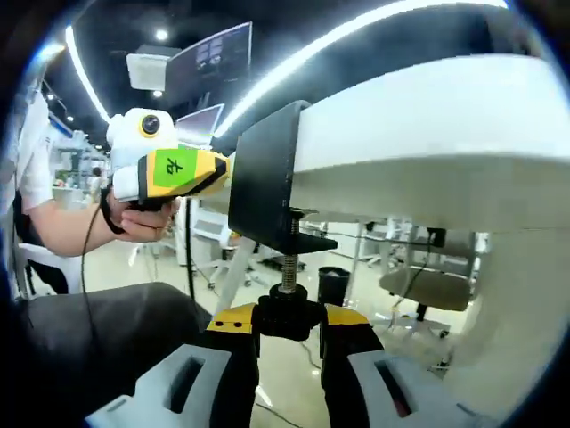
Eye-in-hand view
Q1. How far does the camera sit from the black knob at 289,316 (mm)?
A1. 87mm.

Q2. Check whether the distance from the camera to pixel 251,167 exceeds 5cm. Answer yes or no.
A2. Yes.

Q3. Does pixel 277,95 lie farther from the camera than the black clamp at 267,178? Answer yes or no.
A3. Yes.

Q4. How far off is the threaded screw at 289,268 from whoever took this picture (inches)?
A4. 3.7in.

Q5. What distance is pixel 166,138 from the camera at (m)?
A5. 0.151m.

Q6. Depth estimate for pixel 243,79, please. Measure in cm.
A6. 66.6cm.

